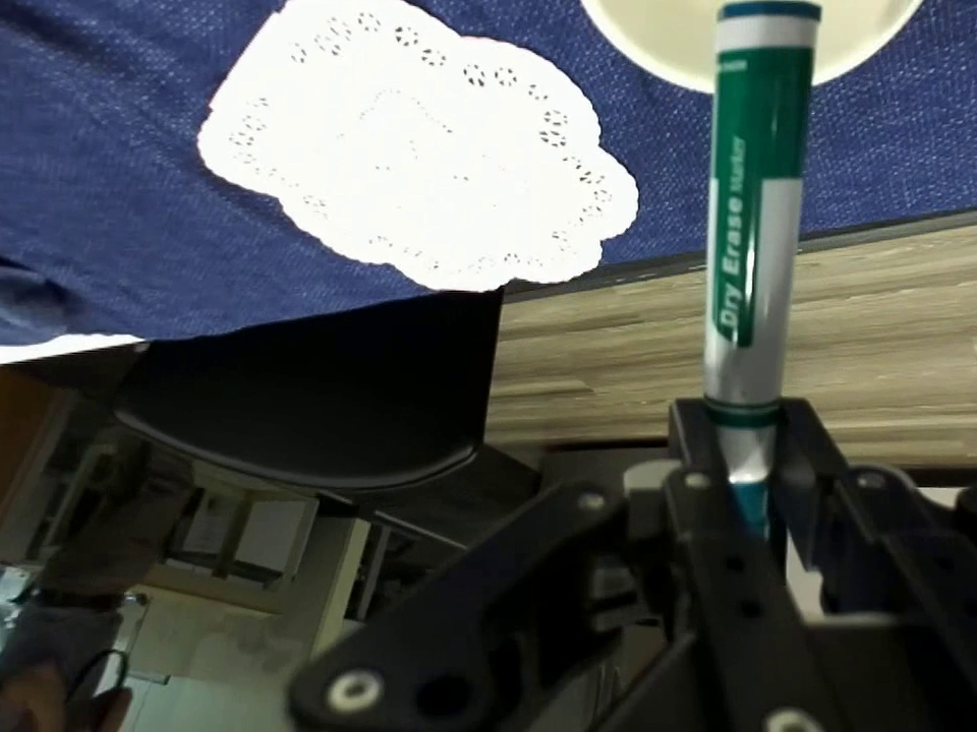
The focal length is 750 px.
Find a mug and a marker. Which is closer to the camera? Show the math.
Mug: at (647, 42), depth ~ 23.8 cm
Marker: at (755, 224), depth ~ 13.8 cm
Compare the depths: 13.8 < 23.8
Closer to the camera: marker
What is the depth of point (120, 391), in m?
0.875
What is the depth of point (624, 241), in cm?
45.7
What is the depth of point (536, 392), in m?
2.590
